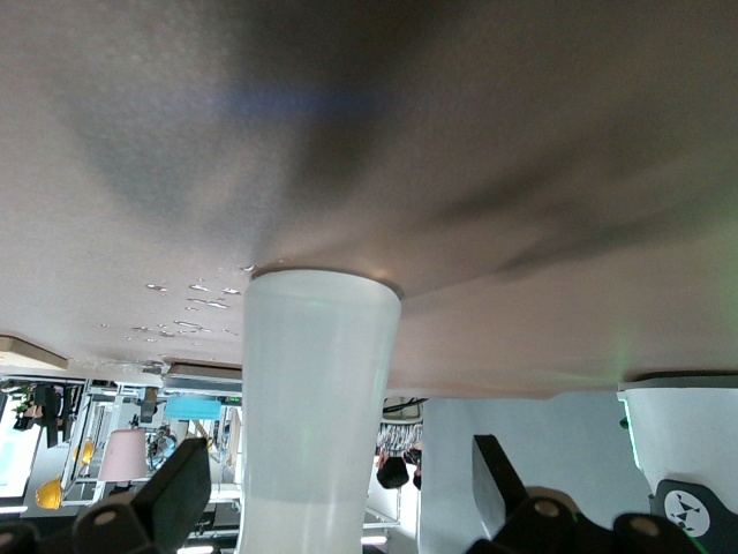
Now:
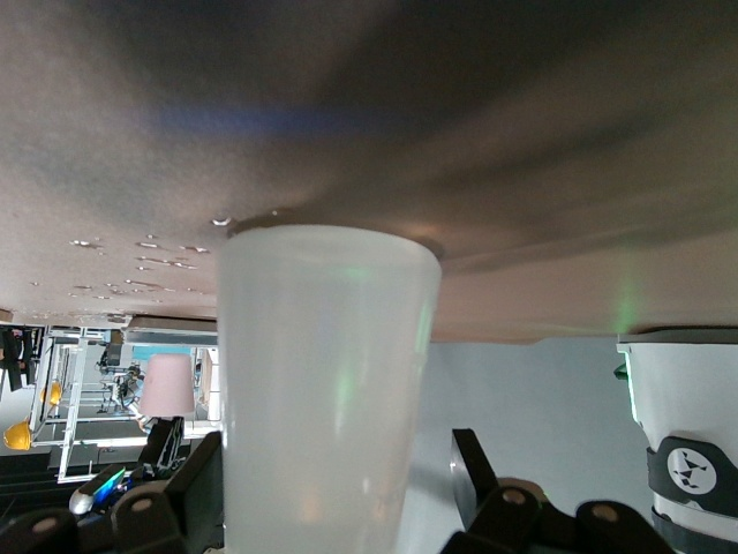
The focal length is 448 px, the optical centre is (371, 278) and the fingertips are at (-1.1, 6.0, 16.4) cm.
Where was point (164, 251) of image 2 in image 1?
[208, 292]
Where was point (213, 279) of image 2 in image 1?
[240, 319]
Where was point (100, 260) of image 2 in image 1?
[160, 301]
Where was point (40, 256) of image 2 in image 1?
[118, 299]
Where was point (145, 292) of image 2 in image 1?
[188, 333]
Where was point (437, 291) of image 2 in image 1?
[397, 327]
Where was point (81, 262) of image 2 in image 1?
[144, 303]
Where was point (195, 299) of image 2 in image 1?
[227, 342]
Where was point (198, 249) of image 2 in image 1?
[232, 291]
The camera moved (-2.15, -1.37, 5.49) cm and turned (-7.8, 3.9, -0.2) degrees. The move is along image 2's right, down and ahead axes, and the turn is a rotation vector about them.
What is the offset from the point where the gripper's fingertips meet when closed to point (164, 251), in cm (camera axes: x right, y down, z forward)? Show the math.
Same point in image 1: (208, 292)
Lens distortion: small
Corrected for the turn = (208, 292) rotated by (7.8, -3.9, 0.2) degrees = (172, 230)
Shift in y = 230 - 251 = -21 px
Pixels from centre = 230 - 278 = -48 px
Depth = (focal length · move down - pixels from centre · move ahead) / shift = (448 · (-1.37) - (-48) · 5.49) / (-21) = (-613.76 - (-263.52)) / (-21) = -350.24 / (-21) = 16.7 cm
Right of the camera = (x - centre x) · depth / focal length = (164 - 371) · 16.7 / 448 = -7.7 cm
Down from the camera = (y - centre y) · depth / focal length = (251 - 278) · 16.7 / 448 = -1.0 cm
Offset = (right, down, depth) - fingertips = (-7.7, -1.0, 16.7) - (-1.1, 6.0, 16.4) = (-6.6, -7.0, 0.3) cm
Between the fingers? no
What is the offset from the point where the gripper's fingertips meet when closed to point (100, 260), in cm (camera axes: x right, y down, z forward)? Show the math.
Same point in image 1: (160, 301)
Lens distortion: small
Corrected for the turn = (160, 301) rotated by (7.8, -3.9, 0.2) degrees = (121, 239)
Shift in x = 121 - 100 = 21 px
Pixels from centre = 121 - 371 = -250 px
Depth = (focal length · move right - pixels from centre · move ahead) / shift = (448 · (-2.15) - (-250) · 5.49) / 21 = (-963.2 - (-1372.5)) / 21 = 409.3 / 21 = 19.5 cm
Right of the camera ≈ -12.0 cm
Down from the camera ≈ -0.8 cm
Offset = (right, down, depth) - fingertips = (-12.0, -0.8, 19.5) - (-1.1, 6.0, 16.4) = (-10.9, -6.8, 3.1) cm
Between the fingers? no
